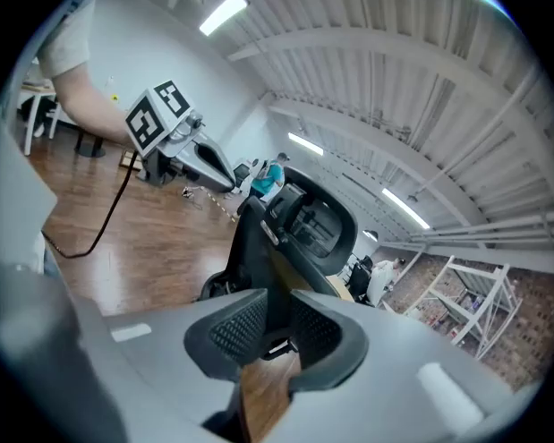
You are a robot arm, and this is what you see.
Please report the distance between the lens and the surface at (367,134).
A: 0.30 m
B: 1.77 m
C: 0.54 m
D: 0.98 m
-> B
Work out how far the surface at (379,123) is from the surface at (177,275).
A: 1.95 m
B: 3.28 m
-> B
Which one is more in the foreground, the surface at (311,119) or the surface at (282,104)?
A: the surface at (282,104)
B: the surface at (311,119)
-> B
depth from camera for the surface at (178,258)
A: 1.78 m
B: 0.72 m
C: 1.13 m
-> C
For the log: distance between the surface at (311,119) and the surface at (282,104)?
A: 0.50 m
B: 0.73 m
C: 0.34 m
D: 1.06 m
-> D
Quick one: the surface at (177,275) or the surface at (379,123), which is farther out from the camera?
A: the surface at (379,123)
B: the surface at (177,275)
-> A
